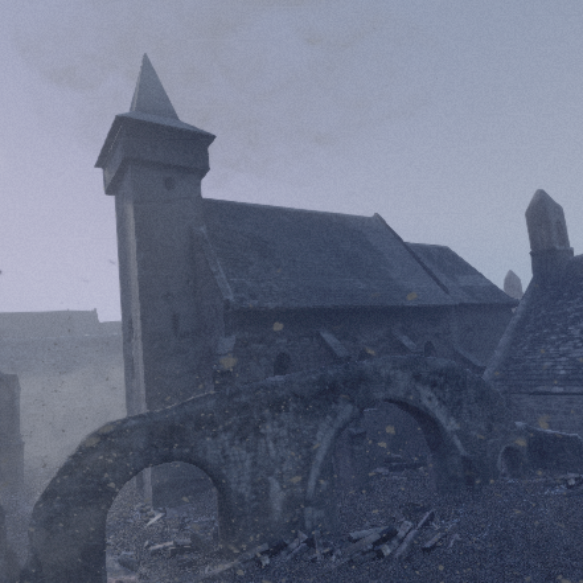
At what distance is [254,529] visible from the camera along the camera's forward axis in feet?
34.1

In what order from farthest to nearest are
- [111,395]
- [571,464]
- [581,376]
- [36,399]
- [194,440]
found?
1. [111,395]
2. [36,399]
3. [581,376]
4. [571,464]
5. [194,440]

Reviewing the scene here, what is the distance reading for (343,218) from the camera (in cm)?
2529

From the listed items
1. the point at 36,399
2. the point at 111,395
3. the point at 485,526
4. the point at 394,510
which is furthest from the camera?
the point at 111,395

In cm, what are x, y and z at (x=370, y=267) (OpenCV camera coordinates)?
(395, -116, 2216)

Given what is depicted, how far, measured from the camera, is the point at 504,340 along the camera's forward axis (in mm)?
21912

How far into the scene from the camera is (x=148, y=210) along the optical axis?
56.4ft

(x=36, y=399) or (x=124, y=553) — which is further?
(x=36, y=399)

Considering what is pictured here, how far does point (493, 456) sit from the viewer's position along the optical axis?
1513 cm

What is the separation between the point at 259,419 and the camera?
1107 cm

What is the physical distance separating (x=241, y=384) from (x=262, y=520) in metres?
5.43

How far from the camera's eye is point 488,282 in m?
27.7

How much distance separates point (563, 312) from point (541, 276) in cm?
352

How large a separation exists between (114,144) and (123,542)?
15.6 m

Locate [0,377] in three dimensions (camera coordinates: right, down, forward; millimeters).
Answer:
(-13853, 4093, 18806)

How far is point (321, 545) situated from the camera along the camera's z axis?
10422 millimetres

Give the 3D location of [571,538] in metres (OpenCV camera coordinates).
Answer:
(6.45, 5.77, 10.16)

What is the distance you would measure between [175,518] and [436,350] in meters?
14.5

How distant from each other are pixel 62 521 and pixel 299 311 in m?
11.1

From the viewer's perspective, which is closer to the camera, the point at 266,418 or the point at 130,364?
the point at 266,418

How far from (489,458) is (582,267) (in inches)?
509

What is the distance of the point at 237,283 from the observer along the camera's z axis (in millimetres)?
16637

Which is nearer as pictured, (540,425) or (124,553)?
(124,553)
